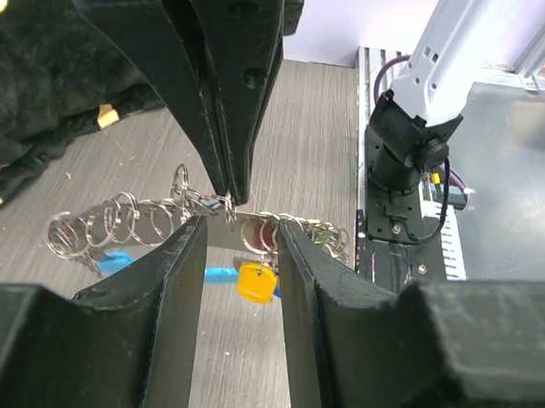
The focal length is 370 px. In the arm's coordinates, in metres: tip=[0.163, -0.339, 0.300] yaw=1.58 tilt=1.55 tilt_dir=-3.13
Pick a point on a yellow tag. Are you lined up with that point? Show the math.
Yellow tag: at (257, 282)
Going straight down, the gripper lands at: (241, 287)
Offset right in the image: about 0.008 m
Offset up in the image: about 0.002 m
Image right, in the arm's axes = (cos(yaw), sin(yaw)) = (cos(1.58), sin(1.58)) = (-0.009, 1.000)
Image up, in the arm's axes = (-sin(yaw), cos(yaw)) = (-1.000, -0.009)
Move = offset right * image right + offset up * image up = 0.008 * (-0.009, 1.000) + 0.002 * (-1.000, -0.009) = (-0.002, 0.008) m
Target = tip + move = (0.163, -0.339) + (-0.002, 0.008) = (0.161, -0.331) m
Distance to move = sqrt((-0.002)^2 + 0.008^2) = 0.008 m
Lined up (within 0.02 m)? 0.008 < 0.02, so yes
